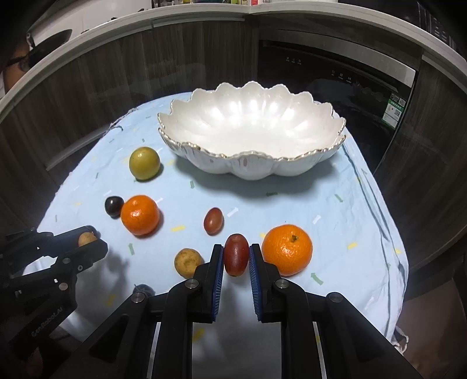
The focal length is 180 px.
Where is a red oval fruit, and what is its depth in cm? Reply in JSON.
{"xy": [235, 247], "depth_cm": 11.1}
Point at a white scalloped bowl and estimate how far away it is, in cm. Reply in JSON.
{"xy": [252, 132], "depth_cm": 30.4}
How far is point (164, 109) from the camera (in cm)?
40.8
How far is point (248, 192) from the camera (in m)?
0.222
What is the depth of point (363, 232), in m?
0.174
